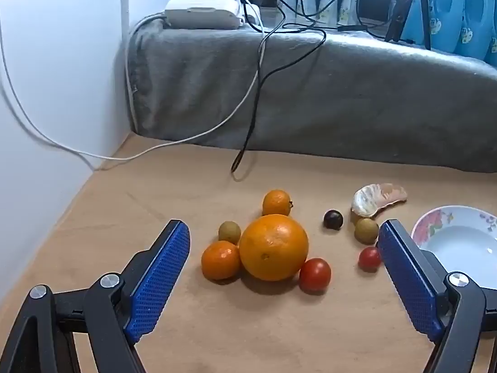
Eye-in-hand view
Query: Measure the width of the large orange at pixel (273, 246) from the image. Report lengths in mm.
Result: 62 mm.
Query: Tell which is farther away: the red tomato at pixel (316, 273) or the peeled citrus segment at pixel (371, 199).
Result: The peeled citrus segment.
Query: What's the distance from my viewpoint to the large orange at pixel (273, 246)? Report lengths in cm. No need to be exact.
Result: 22 cm.
